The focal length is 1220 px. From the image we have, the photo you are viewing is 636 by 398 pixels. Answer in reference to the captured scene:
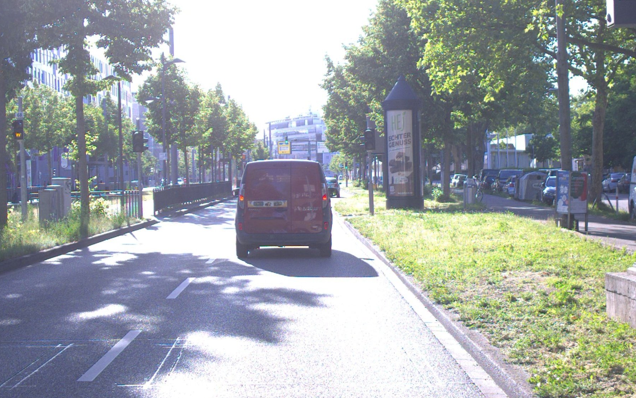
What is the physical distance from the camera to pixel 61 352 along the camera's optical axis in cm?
1045

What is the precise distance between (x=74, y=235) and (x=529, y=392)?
61.3 ft

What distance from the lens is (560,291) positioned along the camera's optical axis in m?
13.8

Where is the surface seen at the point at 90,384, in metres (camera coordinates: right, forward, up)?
(-1.66, 8.90, -1.34)

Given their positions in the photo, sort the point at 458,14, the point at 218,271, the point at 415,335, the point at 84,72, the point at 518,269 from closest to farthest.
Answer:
the point at 415,335, the point at 518,269, the point at 218,271, the point at 84,72, the point at 458,14

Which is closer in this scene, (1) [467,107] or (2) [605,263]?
(2) [605,263]

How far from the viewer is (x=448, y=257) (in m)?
19.4

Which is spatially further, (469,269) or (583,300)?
(469,269)

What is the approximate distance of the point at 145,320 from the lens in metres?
12.6

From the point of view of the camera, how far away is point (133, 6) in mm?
34152

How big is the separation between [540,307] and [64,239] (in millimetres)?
13830

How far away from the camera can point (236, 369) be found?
9427 mm

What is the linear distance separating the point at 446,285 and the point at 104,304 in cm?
411

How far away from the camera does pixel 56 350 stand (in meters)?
10.5

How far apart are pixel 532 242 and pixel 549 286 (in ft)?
24.9

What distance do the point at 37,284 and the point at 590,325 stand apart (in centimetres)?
889

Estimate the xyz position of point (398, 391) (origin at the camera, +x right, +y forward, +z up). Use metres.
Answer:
(0.57, 8.56, -1.33)

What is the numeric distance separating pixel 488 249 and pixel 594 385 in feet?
41.2

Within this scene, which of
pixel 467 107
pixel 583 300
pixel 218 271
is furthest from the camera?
pixel 467 107

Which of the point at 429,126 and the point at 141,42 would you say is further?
the point at 429,126

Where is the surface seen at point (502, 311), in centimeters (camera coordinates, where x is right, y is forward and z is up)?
(180, 1194, -109)

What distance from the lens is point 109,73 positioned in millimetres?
33903

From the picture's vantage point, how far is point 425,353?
1039 centimetres
